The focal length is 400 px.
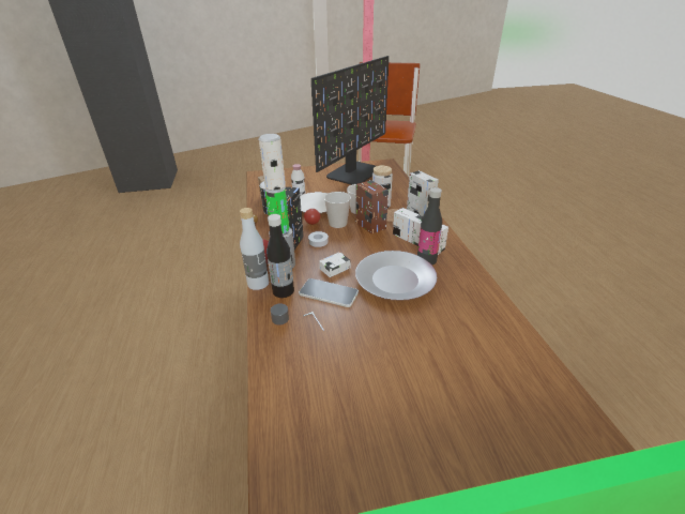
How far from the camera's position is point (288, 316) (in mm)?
1001

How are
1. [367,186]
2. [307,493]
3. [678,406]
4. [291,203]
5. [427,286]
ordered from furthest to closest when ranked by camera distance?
[678,406]
[367,186]
[291,203]
[427,286]
[307,493]

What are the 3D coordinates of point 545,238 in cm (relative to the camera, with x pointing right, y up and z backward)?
(124.5, 11.5, -245.8)

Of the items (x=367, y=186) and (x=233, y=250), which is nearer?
(x=367, y=186)

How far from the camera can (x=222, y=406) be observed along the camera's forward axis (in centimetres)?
151.8

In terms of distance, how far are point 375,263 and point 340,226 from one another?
0.252 metres

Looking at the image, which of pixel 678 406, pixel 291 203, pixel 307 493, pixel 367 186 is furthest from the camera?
pixel 678 406

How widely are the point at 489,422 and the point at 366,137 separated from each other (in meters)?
1.299

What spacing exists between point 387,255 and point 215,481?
0.914 meters

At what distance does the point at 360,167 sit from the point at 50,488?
1606mm

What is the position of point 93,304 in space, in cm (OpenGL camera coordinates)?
(-124.9, -23.9, -201.0)

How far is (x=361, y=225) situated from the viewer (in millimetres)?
1379

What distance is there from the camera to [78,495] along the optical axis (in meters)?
1.262

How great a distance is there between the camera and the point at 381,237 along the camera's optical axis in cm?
132.4

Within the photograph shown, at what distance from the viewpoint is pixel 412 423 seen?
2.523ft

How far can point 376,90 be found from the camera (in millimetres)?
1692

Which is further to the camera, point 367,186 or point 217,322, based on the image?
point 217,322

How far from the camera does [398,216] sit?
4.212 ft

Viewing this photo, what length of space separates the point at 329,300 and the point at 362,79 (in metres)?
0.974

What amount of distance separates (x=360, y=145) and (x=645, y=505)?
1554mm

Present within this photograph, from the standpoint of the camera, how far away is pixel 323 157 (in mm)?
1522

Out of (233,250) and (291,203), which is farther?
(233,250)

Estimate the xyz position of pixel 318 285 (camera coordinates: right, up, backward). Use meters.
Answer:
(-0.067, -0.078, -1.107)
